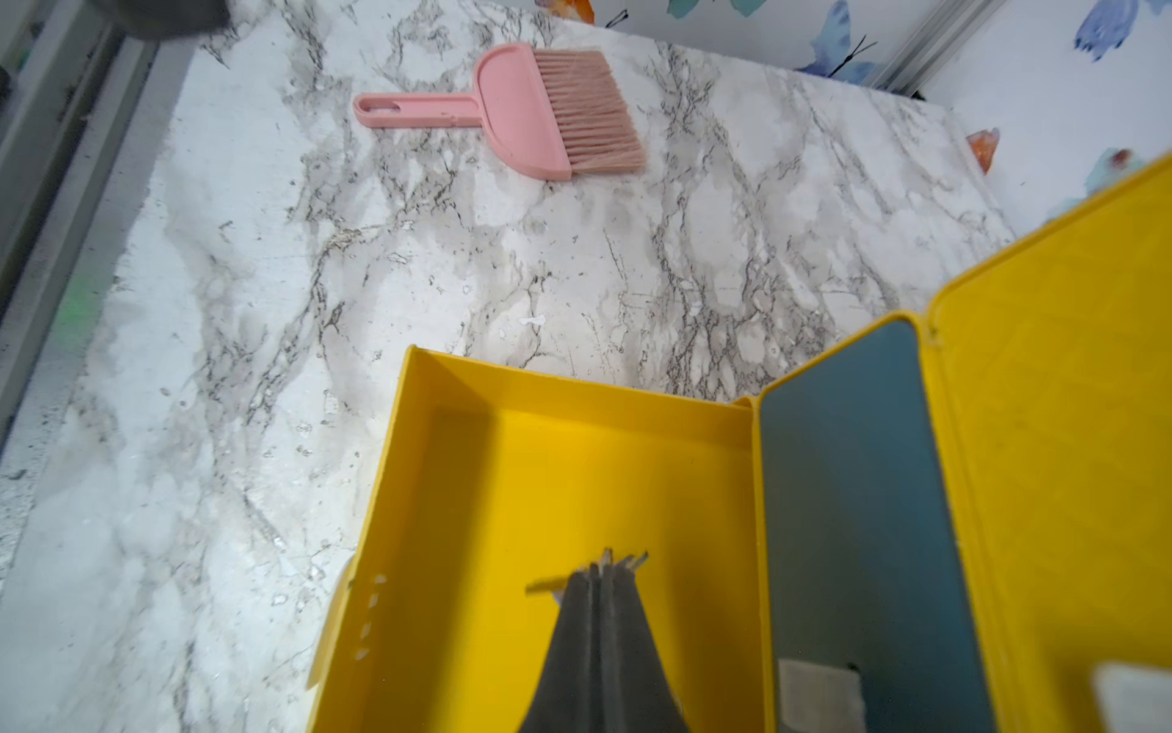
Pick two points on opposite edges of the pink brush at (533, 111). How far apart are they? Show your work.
Actual size ≈ 19.2 cm
Edge pixels: (358, 95), (632, 121)
Size in pixels = √((632 - 358)² + (121 - 95)²) = 275 px
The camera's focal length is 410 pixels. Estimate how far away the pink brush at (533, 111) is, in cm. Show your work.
Depth = focal length × actual size / size in pixels = 410 × 19.2 / 275 = 28.6 cm
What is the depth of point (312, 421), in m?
0.200
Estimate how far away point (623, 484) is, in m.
0.223
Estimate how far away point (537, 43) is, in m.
0.335
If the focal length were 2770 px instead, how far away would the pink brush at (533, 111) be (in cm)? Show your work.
Depth = focal length × actual size / size in pixels = 2770 × 19.2 / 275 = 193.4 cm
